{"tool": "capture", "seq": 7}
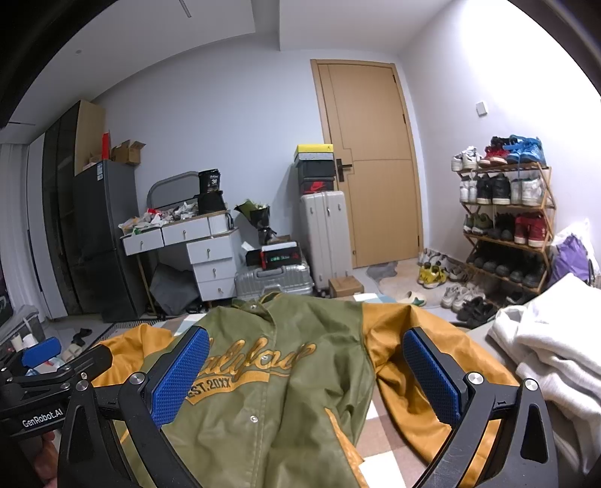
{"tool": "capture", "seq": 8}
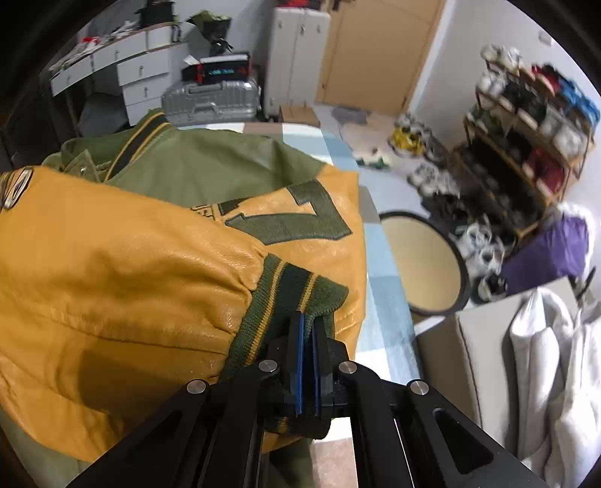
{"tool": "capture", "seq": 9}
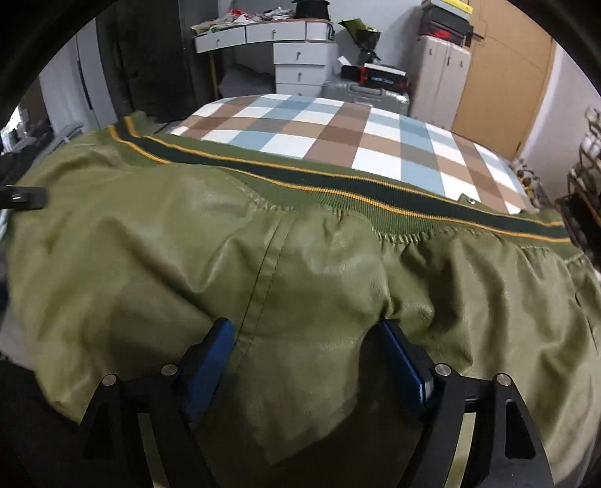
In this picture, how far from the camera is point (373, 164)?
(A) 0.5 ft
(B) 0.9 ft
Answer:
(B) 0.9 ft
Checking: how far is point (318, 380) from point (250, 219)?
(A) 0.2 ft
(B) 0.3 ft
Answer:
(B) 0.3 ft
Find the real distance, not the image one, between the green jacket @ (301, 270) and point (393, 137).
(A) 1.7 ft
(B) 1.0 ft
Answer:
(B) 1.0 ft
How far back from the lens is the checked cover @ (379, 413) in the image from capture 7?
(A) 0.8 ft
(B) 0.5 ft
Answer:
(A) 0.8 ft
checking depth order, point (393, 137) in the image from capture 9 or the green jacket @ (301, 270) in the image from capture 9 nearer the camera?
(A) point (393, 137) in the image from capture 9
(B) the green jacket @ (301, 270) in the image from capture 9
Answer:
(B) the green jacket @ (301, 270) in the image from capture 9
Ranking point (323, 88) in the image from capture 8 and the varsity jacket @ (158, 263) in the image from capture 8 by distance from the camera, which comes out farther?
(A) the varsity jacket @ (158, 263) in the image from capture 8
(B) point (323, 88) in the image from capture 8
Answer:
(B) point (323, 88) in the image from capture 8
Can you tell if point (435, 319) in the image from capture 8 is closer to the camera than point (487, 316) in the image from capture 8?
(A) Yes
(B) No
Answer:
(B) No
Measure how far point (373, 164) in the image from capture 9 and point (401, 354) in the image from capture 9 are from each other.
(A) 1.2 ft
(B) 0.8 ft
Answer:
(B) 0.8 ft
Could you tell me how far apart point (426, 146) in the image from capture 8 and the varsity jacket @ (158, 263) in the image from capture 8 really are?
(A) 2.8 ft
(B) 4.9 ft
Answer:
(B) 4.9 ft
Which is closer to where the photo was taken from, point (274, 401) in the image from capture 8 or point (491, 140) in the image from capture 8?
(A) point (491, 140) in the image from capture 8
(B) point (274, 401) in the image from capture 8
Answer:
(B) point (274, 401) in the image from capture 8
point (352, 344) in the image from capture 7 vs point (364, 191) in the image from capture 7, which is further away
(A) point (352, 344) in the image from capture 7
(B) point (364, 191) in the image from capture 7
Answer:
(B) point (364, 191) in the image from capture 7
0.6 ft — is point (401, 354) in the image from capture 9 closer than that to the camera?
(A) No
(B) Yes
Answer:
(B) Yes
